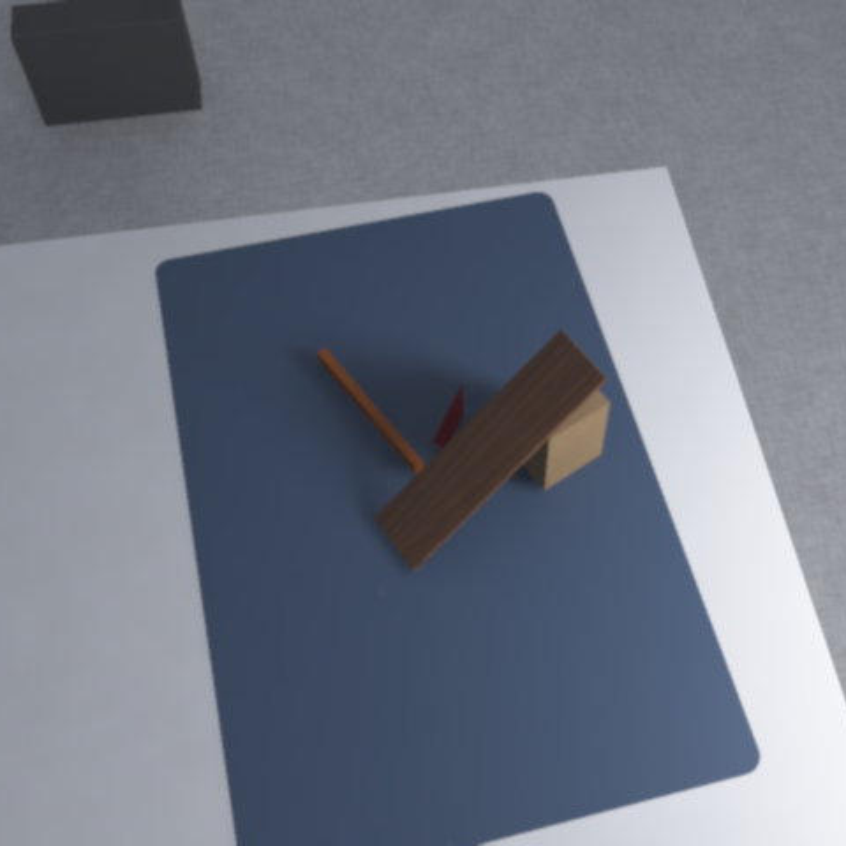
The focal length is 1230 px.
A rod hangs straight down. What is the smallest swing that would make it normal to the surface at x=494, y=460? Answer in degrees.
approx. 32 degrees
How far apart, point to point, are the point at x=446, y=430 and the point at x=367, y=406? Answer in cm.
approx. 9 cm
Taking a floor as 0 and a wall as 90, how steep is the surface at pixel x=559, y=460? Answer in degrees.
approx. 90 degrees
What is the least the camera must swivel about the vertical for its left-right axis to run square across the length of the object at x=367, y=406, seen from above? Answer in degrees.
approx. 33 degrees
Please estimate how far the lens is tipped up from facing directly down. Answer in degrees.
approx. 32 degrees
